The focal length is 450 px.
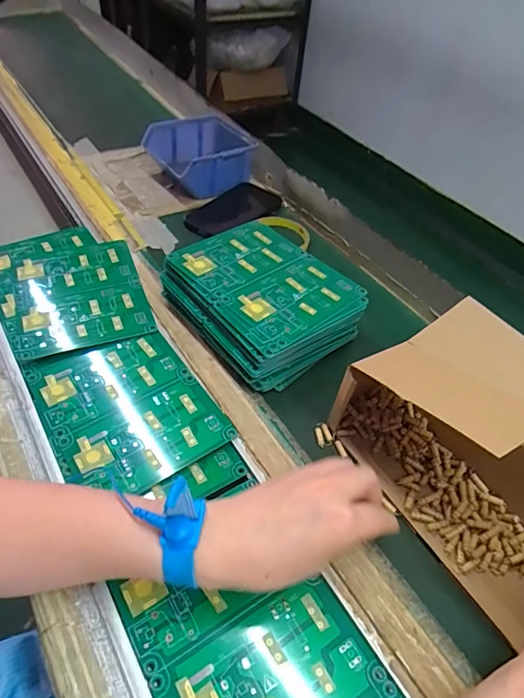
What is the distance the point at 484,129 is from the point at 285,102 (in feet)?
3.32

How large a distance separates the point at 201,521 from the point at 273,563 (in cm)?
5.0

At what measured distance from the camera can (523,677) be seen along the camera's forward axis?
0.25 metres

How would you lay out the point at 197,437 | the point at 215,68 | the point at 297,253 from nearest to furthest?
1. the point at 197,437
2. the point at 297,253
3. the point at 215,68

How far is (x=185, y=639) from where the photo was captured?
30.0 cm

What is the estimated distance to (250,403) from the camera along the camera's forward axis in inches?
16.56

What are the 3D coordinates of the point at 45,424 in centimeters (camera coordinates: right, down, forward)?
(-19.5, 6.8, 39.7)

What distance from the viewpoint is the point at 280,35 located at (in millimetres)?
2033

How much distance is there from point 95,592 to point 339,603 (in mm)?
175

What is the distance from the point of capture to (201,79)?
7.219 feet

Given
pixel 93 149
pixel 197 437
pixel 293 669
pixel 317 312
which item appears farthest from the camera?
pixel 93 149

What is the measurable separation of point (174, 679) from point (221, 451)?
0.17 meters

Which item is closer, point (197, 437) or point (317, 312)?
point (197, 437)

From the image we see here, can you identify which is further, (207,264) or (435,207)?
(435,207)

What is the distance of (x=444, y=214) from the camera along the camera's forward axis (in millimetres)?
2110

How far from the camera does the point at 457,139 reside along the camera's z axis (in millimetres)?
1983

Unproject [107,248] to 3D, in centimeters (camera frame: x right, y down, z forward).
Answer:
(-19.4, -12.6, 56.3)

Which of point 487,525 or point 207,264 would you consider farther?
point 207,264

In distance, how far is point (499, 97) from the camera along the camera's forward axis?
71.74 inches

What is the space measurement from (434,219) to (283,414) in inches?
78.42

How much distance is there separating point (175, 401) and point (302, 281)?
17.8 centimetres

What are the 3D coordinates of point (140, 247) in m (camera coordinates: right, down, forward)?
(-0.155, -0.129, 0.571)

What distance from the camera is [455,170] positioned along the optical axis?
2.03 m
